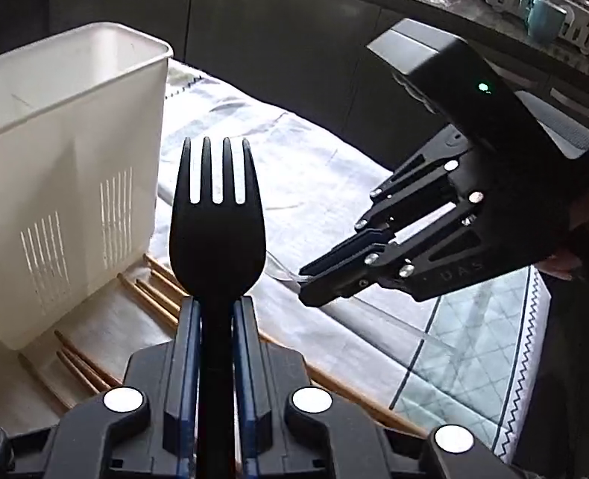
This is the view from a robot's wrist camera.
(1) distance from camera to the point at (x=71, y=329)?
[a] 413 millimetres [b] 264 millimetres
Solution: [b]
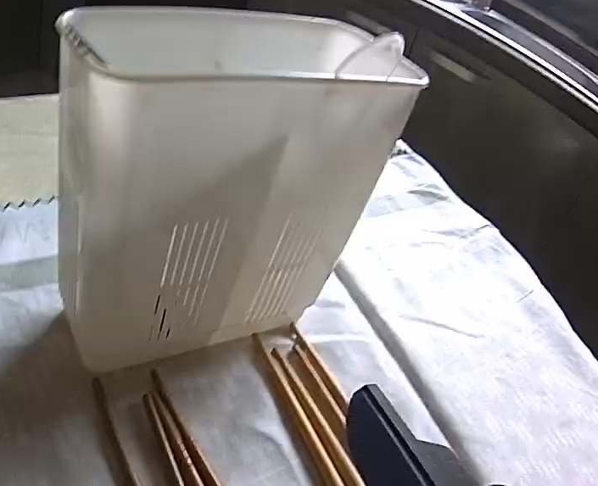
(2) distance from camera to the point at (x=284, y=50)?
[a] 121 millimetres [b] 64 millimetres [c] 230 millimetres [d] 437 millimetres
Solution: [c]
